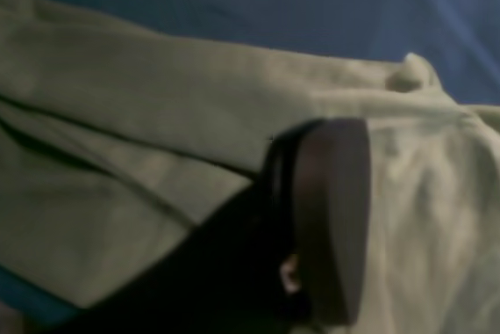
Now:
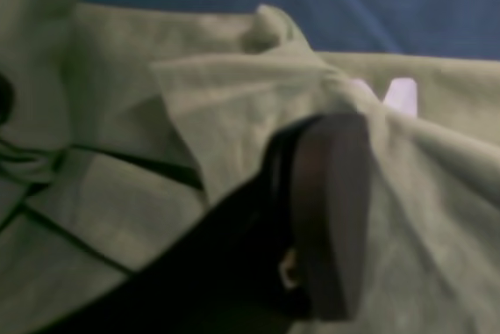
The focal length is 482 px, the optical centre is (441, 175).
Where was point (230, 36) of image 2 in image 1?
[373, 79]
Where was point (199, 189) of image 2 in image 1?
hidden
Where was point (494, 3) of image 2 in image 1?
out of view
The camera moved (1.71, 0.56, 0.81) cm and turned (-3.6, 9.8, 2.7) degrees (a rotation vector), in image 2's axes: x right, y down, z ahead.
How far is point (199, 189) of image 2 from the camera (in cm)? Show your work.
Same point in image 1: hidden, so can't triangulate
Estimated depth ≈ 20.9 cm
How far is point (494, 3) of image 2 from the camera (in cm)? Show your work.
Same point in image 1: out of view, so can't triangulate
Estimated depth ≈ 21.4 cm
